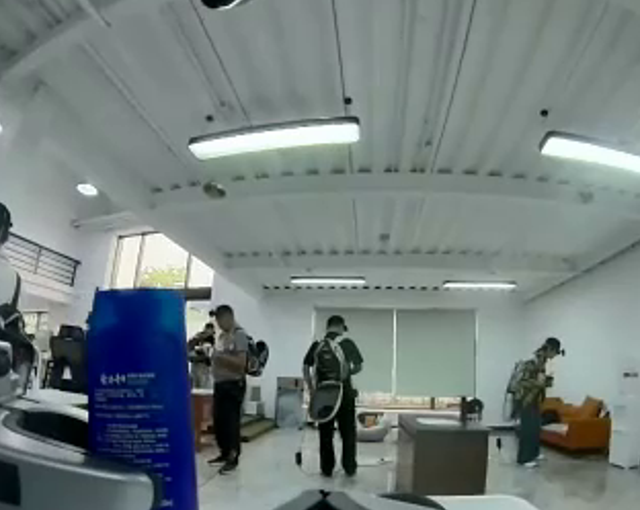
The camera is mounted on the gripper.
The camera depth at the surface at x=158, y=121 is 233 cm.
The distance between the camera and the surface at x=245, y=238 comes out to 429 cm.
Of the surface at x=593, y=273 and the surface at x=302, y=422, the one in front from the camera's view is the surface at x=593, y=273.
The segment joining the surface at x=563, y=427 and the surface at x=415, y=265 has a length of 314 cm.
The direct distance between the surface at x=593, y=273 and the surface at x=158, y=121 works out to 536 cm.
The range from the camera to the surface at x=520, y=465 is 259 cm.
